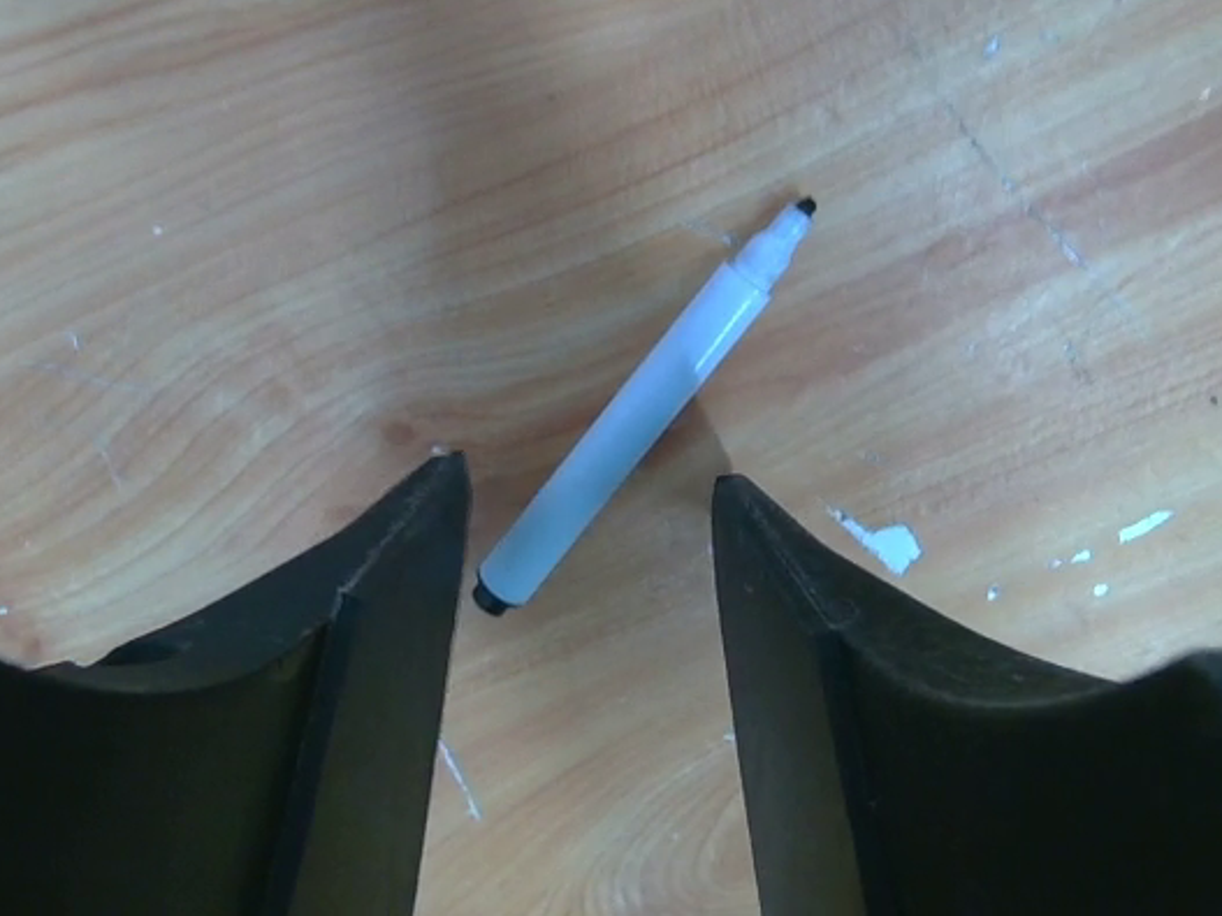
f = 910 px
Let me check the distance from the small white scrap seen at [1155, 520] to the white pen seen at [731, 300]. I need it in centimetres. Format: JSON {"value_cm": 8.3}
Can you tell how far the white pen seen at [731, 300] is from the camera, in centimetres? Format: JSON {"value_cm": 13.4}
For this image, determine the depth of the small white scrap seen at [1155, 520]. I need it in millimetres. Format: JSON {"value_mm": 149}
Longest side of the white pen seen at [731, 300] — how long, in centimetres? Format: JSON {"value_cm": 8.4}
